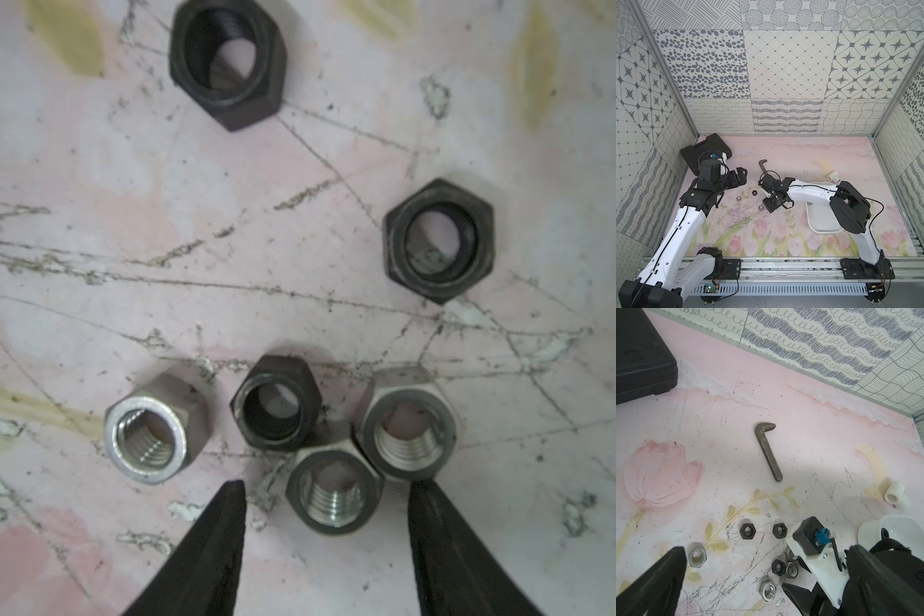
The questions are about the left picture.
[request] Work out how far left or right the black nut @ x=275, y=405 is from the claw. Use a full sentence.
[reply] The lateral move that lines the hand up with the black nut @ x=275, y=405 is 14 millimetres to the left.
[request] Euclidean distance, fingertips → the silver nut @ x=334, y=493? Use a full sentence.
[reply] The Euclidean distance from the gripper fingertips to the silver nut @ x=334, y=493 is 3 millimetres.
[request] The black nut @ x=275, y=405 - up or down from the gripper axis in the wrist image? Use a full sentence.
[reply] In image space, the end effector points at the black nut @ x=275, y=405 after moving up.
